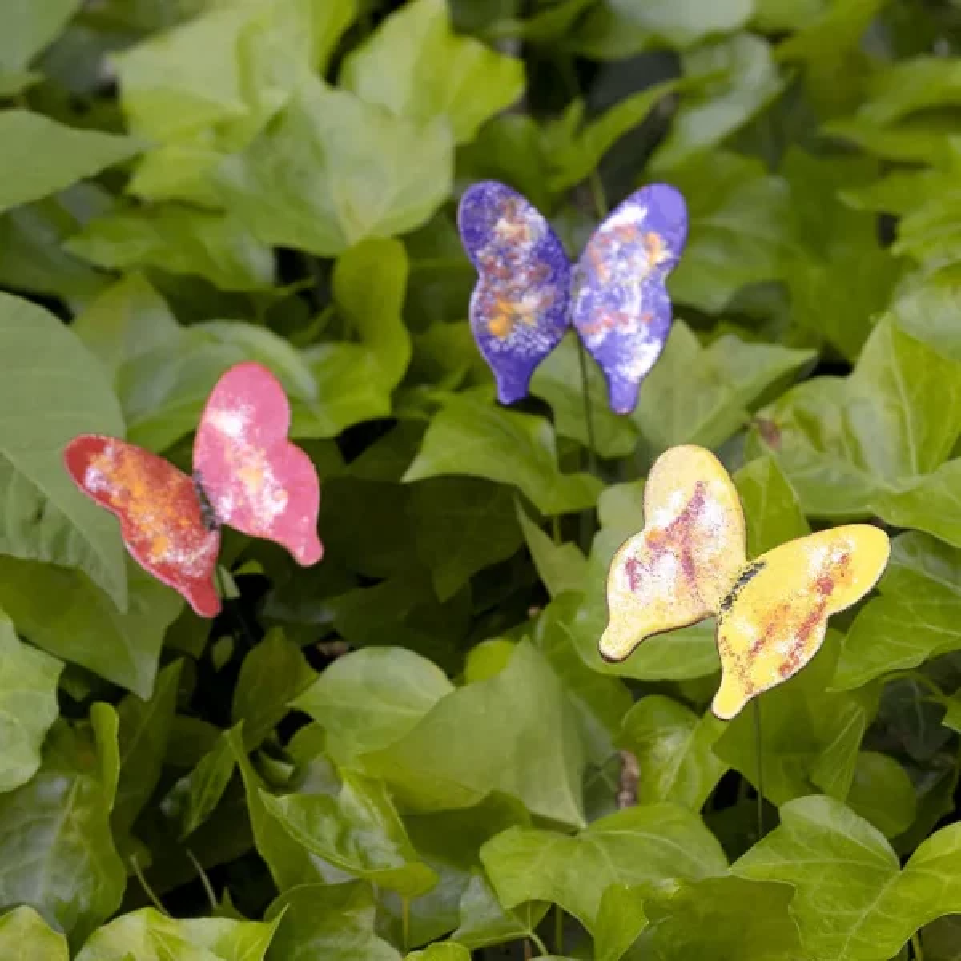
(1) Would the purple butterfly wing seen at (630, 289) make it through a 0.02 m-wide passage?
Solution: No.
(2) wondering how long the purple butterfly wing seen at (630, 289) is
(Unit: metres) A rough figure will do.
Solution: 0.07 m.
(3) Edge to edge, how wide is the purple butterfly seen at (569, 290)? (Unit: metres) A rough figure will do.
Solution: 0.07 m.
